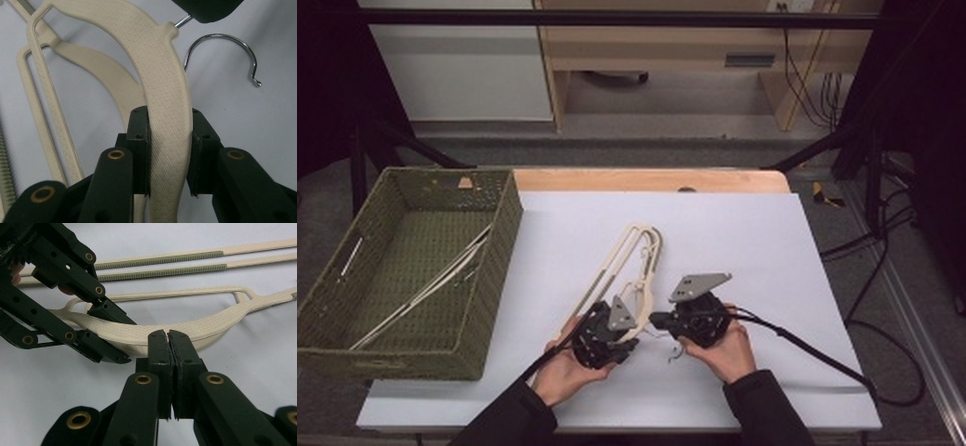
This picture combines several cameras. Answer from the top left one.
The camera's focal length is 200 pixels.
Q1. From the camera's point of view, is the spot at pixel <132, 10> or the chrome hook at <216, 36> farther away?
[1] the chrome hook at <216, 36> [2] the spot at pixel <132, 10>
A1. 1

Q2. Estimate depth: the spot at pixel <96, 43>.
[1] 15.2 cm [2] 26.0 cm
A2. 1

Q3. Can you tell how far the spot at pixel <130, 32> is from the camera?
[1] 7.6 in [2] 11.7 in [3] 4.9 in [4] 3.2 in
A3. 4

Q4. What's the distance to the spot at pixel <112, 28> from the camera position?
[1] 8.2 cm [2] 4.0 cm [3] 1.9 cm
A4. 1

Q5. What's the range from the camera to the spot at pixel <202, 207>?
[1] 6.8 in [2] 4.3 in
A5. 2

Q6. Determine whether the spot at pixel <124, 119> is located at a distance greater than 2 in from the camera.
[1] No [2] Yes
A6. 2

